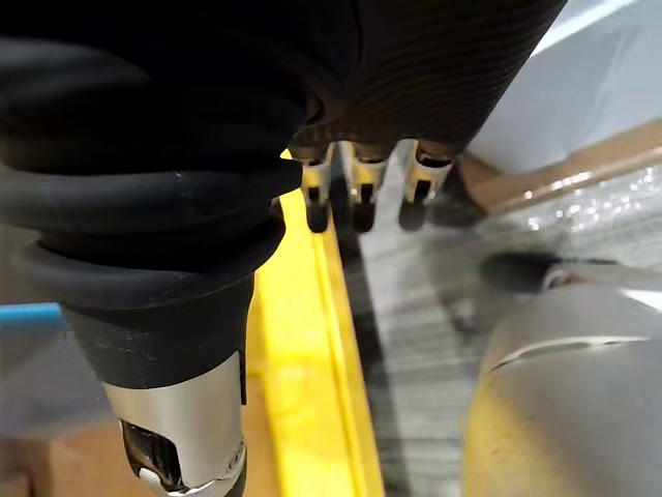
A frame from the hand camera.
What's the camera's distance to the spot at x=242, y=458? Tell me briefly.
From the viewpoint of this photo, the spot at x=242, y=458 is 0.099 m away.
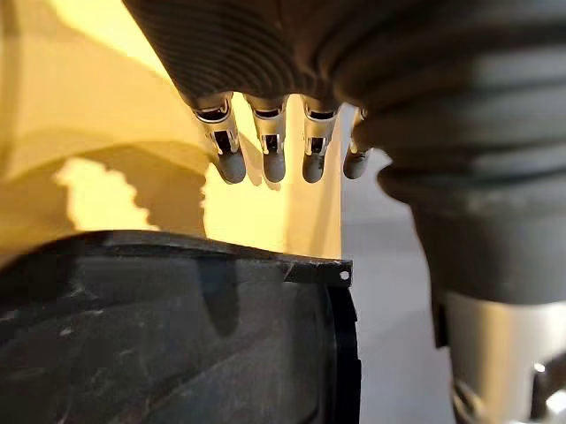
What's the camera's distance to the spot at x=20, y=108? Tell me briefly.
From the viewpoint of this photo, the spot at x=20, y=108 is 0.070 m away.
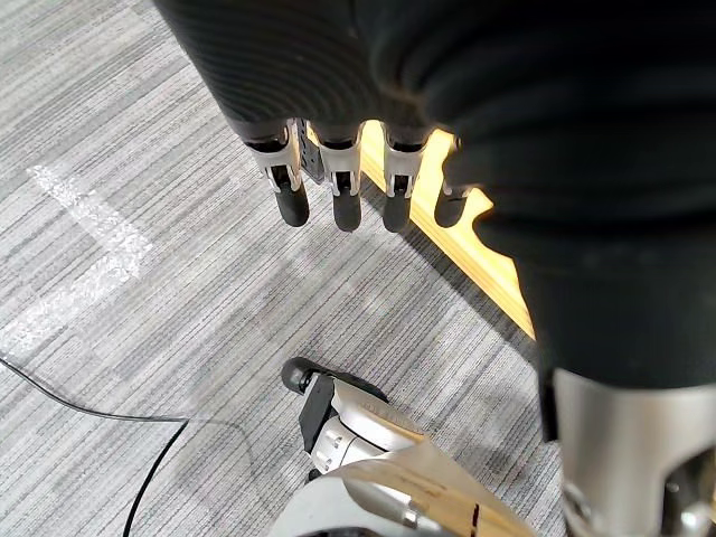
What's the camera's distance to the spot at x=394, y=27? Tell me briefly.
From the viewpoint of this photo, the spot at x=394, y=27 is 0.051 m away.
